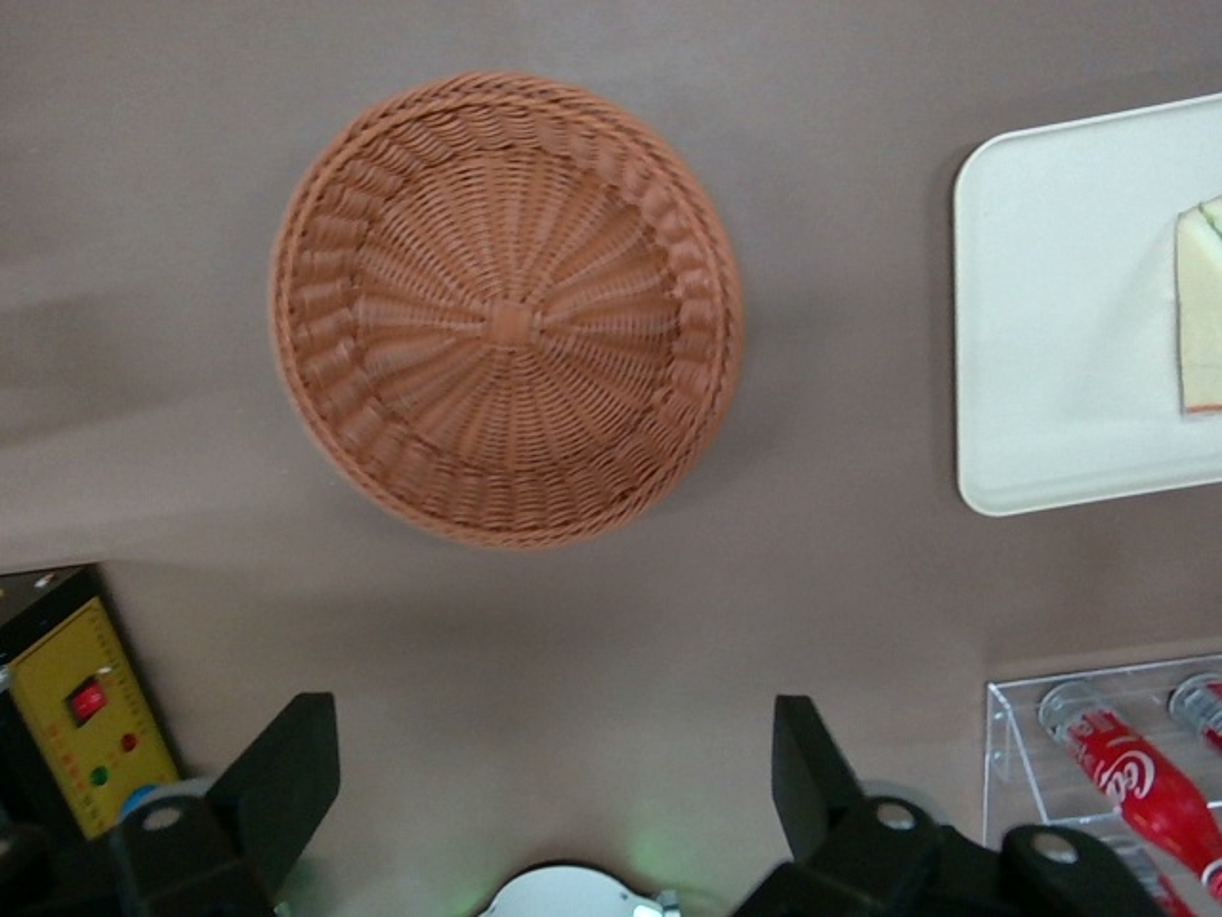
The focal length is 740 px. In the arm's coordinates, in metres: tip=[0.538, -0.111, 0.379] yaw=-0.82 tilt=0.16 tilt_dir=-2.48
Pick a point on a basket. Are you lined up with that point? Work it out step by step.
Basket: pixel (506, 300)
Going straight down, the gripper lands at: (602, 373)
Offset right in the image: about -0.062 m
Offset up in the image: about 0.050 m
Image right, in the arm's axes = (cos(yaw), sin(yaw)) = (cos(-0.82), sin(-0.82)) = (0.682, -0.731)
Image up, in the arm's axes = (-sin(yaw), cos(yaw)) = (0.731, 0.682)
Move = offset right * image right + offset up * image up = -0.062 * (0.682, -0.731) + 0.050 * (0.731, 0.682) = (-0.006, 0.079) m
New position = tip + move = (0.538, -0.111) + (-0.006, 0.079) = (0.532, -0.032) m
Distance to move = sqrt((-0.006)^2 + 0.079^2) = 0.079 m
Lined up (within 0.02 m)? 0.079 >= 0.02, so no
